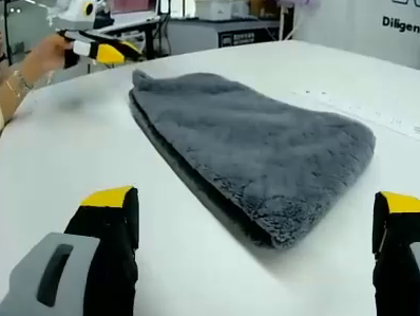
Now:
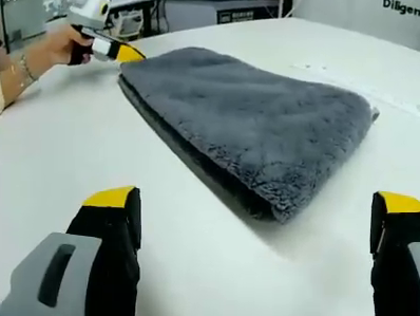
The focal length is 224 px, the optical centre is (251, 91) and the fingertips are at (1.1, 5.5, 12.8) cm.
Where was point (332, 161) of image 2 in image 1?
[333, 195]
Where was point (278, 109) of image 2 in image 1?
[283, 140]
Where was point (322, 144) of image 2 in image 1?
[324, 177]
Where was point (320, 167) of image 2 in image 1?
[320, 202]
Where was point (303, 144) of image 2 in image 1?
[306, 177]
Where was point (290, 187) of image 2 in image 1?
[290, 221]
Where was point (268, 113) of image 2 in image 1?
[274, 144]
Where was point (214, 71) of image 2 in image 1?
[223, 98]
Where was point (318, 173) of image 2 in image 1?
[318, 208]
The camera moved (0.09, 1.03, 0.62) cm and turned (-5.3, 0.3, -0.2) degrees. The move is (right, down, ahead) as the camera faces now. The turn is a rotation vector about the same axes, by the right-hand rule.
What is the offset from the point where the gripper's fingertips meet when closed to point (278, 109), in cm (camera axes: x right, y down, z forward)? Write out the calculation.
Same point in image 1: (283, 140)
Lens distortion: small
With the camera's turn undone = (283, 140) rotated by (5.3, -0.3, 0.2) degrees = (281, 119)
Disparity in y = 119 - 109 = 10 px
Pixels from centre = 119 - 91 = 28 px
Depth = (focal length × move down - pixels from centre × move ahead) / disparity = (224 × 1.03 - 28 × 0.62) / 10 = (230.72 - 17.36) / 10 = 213.36 / 10 = 21.3 cm
Right of the camera = (x - centre x) × depth / focal length = (278 - 251) × 21.3 / 224 = 2.6 cm
Down from the camera = (y - centre y) × depth / focal length = (109 - 91) × 21.3 / 224 = 1.7 cm
From the fingertips = (right, down, depth) - fingertips = (2.6, 1.7, 21.3) - (1.1, 5.5, 12.8) = (1.5, -3.8, 8.5) cm
Between the fingers? no
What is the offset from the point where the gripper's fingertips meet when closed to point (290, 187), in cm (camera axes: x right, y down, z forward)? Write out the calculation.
Same point in image 1: (290, 221)
Lens distortion: too large to triangulate
Depth by eye ≈ 13.6 cm
Right of the camera ≈ 2.6 cm
Down from the camera ≈ 6.3 cm
From the fingertips = (right, down, depth) - fingertips = (2.6, 6.3, 13.6) - (1.1, 5.5, 12.8) = (1.5, 0.8, 0.8) cm
Between the fingers? maybe
